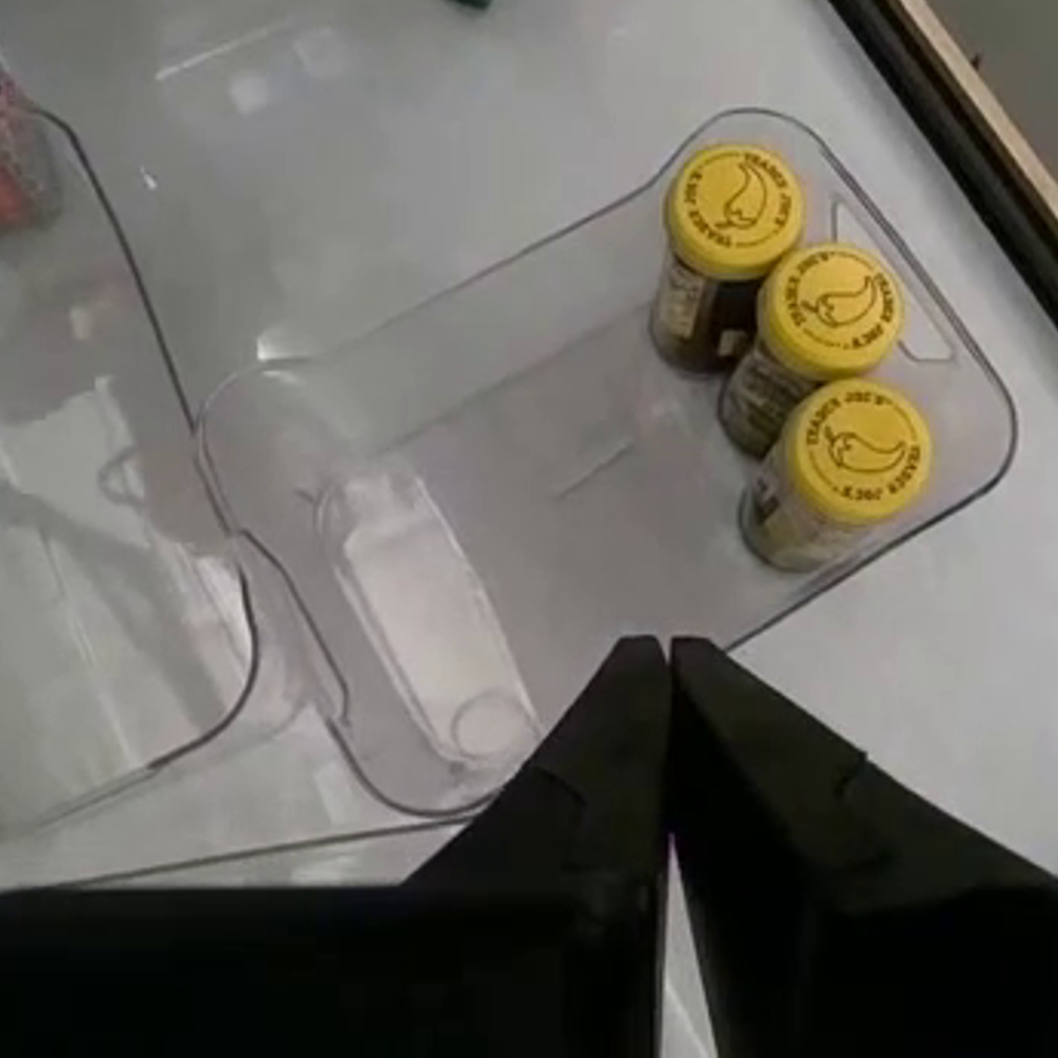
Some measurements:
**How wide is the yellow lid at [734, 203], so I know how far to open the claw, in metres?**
0.049

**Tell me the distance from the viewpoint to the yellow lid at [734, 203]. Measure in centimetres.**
35.5

